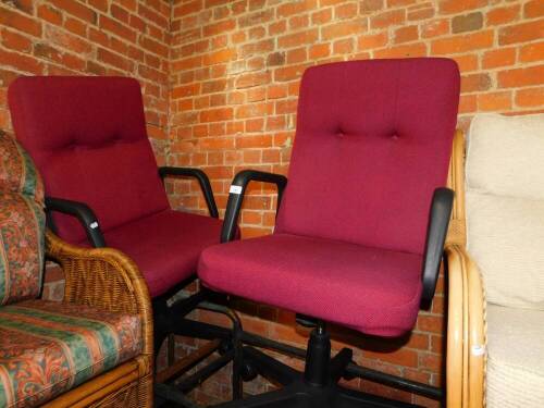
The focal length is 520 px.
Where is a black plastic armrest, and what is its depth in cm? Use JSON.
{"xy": [435, 240], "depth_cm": 102.8}
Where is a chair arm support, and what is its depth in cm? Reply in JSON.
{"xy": [103, 282], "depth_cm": 122.1}
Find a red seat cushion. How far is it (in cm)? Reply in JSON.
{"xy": [320, 280], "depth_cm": 104.3}
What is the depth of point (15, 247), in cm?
120.1
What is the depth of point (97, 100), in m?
1.656
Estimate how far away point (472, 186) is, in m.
1.371
